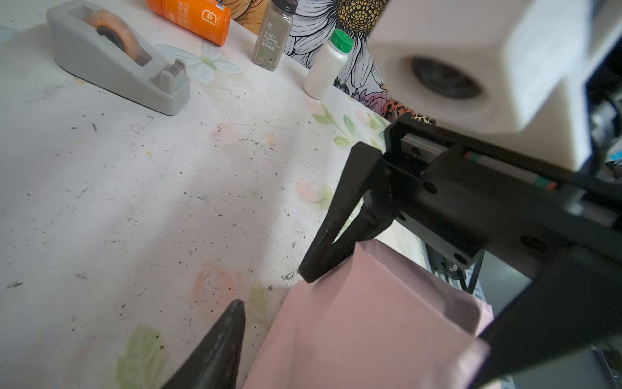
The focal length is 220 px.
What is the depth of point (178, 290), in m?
0.178
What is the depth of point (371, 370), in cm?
7.9
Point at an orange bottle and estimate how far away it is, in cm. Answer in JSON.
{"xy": [204, 17], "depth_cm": 32.9}
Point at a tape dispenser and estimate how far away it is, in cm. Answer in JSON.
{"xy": [102, 52], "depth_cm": 21.2}
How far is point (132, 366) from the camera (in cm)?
14.6
